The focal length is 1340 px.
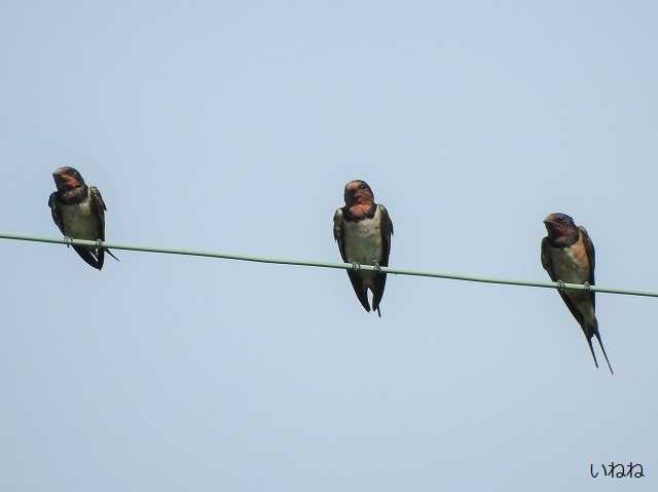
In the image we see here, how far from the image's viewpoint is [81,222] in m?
12.3

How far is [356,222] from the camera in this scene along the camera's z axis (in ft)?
37.6

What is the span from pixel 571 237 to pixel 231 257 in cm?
443

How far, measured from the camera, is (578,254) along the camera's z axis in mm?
11188

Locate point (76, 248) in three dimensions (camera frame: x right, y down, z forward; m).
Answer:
(-2.38, 0.02, 12.63)

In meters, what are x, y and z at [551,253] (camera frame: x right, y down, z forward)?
(1.89, 0.06, 11.33)

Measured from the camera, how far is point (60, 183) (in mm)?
12234

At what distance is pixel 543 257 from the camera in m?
11.4

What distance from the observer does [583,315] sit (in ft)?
37.6

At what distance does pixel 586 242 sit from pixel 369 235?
1.83 m

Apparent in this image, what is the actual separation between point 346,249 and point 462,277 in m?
4.01

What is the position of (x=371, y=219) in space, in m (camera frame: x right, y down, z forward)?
(0.37, -0.23, 11.45)

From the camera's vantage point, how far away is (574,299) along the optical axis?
11.5 metres

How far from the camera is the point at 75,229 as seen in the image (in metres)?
12.2

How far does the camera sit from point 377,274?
38.8ft
